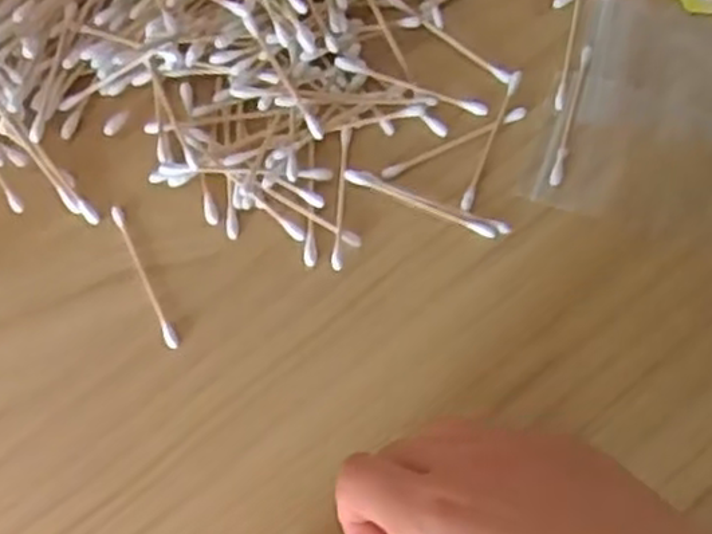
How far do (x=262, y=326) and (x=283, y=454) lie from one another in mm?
55

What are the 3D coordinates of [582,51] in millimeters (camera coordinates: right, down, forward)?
(107, -102, 426)

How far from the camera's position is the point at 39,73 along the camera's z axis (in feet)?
1.424

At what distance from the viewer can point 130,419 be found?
390 mm

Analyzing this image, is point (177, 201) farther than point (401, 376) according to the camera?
Yes

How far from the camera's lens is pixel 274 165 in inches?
16.05

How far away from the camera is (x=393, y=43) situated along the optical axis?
1.420 feet

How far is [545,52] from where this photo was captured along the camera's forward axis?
42.7cm

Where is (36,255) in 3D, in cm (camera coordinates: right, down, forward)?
(-13.4, -0.4, 41.8)

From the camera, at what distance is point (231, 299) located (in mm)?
402

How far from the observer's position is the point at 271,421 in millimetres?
383

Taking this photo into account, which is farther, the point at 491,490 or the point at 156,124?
the point at 156,124

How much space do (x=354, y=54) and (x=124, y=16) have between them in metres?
0.106

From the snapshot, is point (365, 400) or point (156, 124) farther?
point (156, 124)

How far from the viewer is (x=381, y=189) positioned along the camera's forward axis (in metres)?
0.411

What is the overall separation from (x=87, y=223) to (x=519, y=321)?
0.192m

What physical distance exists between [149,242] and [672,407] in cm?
23.4

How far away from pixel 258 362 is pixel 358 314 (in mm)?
46

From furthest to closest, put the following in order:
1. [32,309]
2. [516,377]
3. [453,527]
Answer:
[32,309], [516,377], [453,527]

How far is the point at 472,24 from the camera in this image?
43.6 centimetres

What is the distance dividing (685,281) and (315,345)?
0.161 meters

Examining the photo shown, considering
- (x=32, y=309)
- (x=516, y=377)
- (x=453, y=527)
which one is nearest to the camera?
(x=453, y=527)

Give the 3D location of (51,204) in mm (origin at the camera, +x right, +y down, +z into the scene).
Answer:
(-130, -26, 423)
